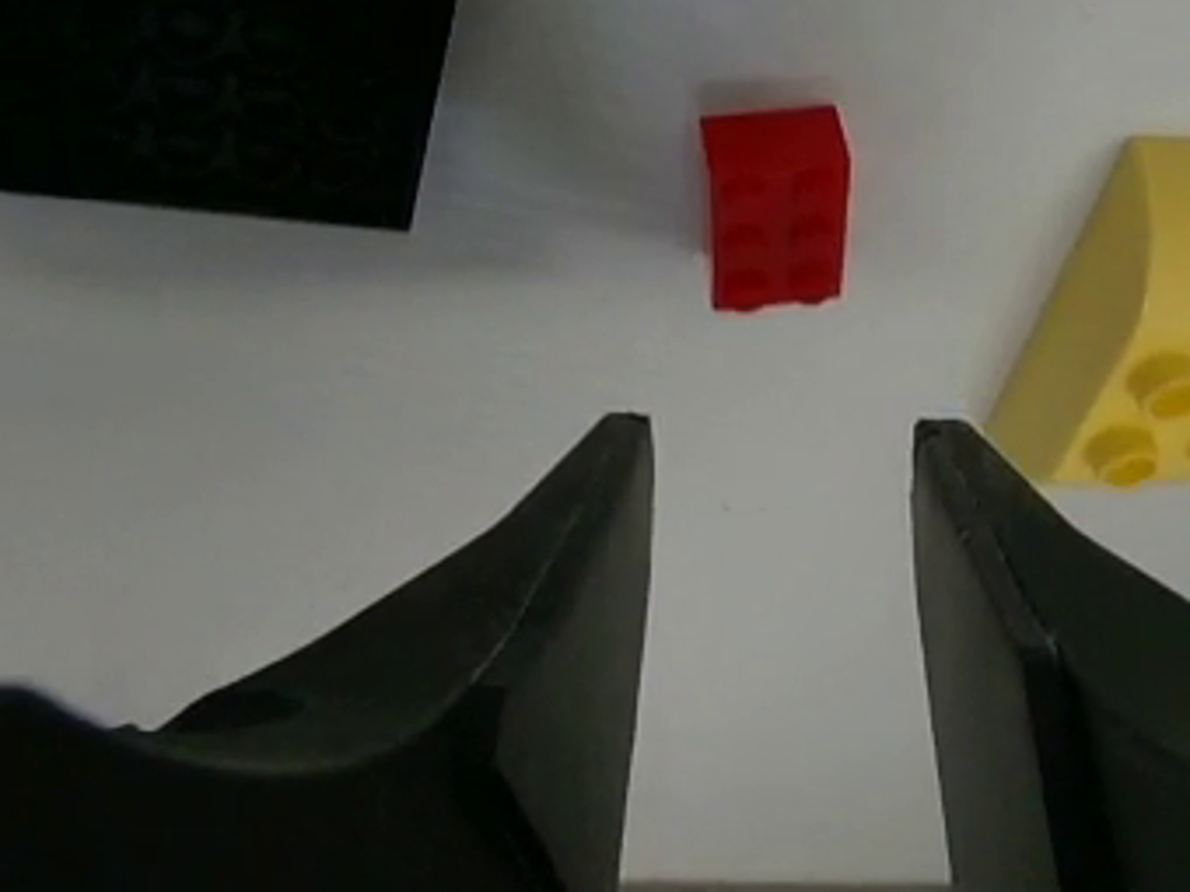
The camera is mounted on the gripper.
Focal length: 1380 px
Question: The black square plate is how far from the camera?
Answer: 128 millimeters.

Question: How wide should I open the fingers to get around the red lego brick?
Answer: 15 millimeters.

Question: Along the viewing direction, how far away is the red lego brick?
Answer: 151 millimeters.

